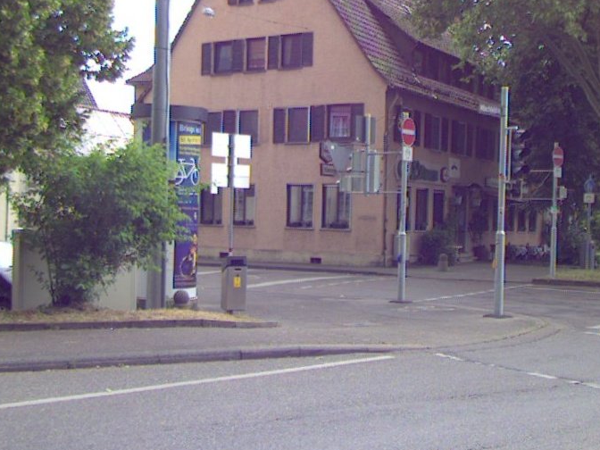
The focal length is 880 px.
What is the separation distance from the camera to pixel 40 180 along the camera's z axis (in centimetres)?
1218

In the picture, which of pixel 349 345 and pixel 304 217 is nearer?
pixel 349 345

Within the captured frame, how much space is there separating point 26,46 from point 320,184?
24318mm

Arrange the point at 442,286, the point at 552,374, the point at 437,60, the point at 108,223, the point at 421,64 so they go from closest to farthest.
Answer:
the point at 552,374, the point at 108,223, the point at 442,286, the point at 421,64, the point at 437,60

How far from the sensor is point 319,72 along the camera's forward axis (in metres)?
33.8

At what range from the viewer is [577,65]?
104 ft

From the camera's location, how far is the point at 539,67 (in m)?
38.6

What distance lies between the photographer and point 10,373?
8301mm

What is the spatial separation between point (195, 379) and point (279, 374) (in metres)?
0.96

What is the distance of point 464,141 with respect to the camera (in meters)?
39.1

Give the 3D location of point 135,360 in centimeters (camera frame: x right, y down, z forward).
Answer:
(-174, 138, 925)

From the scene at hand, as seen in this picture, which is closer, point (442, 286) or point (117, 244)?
point (117, 244)

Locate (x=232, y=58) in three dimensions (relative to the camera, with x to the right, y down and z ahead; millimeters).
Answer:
(-2776, -6532, 35979)

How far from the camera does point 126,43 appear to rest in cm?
1171

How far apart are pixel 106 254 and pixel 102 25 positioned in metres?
3.02

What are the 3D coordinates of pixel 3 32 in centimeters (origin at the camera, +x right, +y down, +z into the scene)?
(-327, -204, 967)

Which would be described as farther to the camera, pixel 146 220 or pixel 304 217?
pixel 304 217

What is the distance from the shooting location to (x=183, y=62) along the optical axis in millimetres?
37480

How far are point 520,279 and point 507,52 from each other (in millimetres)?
9025

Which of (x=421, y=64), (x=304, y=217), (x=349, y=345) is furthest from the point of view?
(x=421, y=64)

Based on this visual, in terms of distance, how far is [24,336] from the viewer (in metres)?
9.61

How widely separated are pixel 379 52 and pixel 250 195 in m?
7.45

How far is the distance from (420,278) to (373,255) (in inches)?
294
